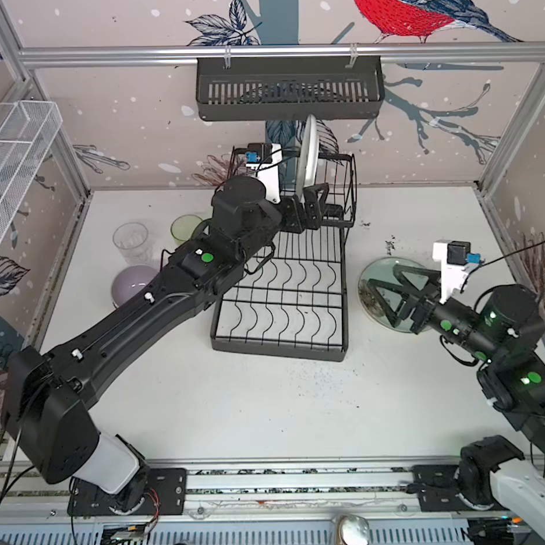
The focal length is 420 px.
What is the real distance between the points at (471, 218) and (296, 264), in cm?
52.8
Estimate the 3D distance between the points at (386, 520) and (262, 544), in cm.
21.5
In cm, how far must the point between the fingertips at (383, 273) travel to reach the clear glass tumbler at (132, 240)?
65.0
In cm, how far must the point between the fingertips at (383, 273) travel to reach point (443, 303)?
10.7
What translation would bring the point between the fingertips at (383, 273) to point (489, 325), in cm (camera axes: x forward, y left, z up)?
-15.0, -9.9, -5.0
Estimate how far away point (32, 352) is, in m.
0.44
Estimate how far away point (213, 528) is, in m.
0.72
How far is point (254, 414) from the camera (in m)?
0.84
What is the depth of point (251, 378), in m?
0.88
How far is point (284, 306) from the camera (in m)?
0.96
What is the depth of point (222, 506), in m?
0.73
